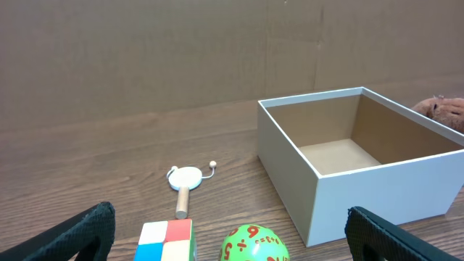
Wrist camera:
The tan suede-like soft toy at pixel [444, 109] lies ahead of the gripper tips, along the gripper axis, by 9.4 in.
From the end effector fingertips to the wooden handle at pixel [183, 199] it is 9.3 in.
Aligning the TCP with the small colour cube at pixel [167, 241] requires a shift to the left.
